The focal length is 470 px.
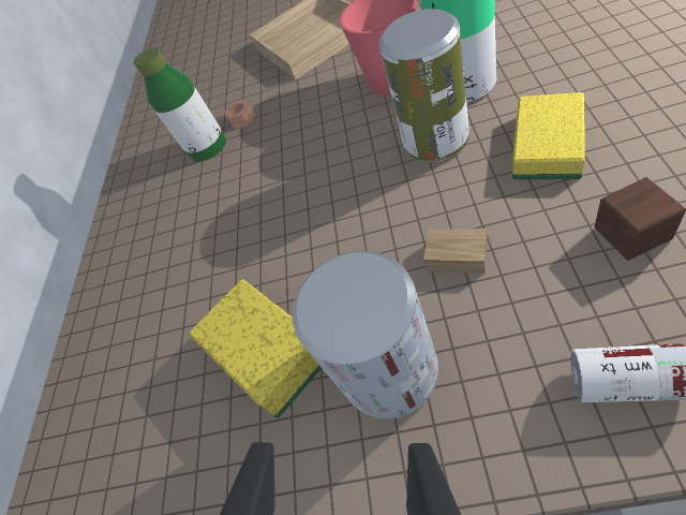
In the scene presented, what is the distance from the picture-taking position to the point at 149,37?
831 millimetres

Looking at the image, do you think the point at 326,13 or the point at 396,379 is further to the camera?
the point at 326,13

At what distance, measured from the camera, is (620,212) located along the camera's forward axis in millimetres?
332

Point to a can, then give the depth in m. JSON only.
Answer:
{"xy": [368, 333], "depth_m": 0.253}

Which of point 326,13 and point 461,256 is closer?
point 461,256

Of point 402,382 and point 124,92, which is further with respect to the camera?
point 124,92

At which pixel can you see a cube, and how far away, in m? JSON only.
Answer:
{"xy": [638, 218], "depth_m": 0.326}

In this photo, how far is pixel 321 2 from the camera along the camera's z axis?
70.0 cm

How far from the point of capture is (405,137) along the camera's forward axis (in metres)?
0.451

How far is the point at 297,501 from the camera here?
0.320 meters

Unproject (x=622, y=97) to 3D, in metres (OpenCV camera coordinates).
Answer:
(0.263, -0.151, 0.441)

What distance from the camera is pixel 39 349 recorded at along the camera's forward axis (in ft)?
1.843

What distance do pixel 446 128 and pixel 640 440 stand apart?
0.926 ft

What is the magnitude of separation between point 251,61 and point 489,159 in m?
0.406

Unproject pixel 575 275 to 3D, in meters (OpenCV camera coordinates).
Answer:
(0.176, 0.013, 0.355)

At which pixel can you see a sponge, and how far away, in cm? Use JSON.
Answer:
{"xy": [256, 348], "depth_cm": 35.6}

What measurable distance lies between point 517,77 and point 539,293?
0.263 metres

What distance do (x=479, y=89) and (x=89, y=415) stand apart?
48.2 cm

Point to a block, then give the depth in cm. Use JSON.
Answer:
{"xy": [456, 251], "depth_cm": 37.5}

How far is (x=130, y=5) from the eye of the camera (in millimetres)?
1011

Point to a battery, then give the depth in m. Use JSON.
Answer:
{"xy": [629, 373], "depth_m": 0.277}

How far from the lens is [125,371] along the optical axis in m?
0.425
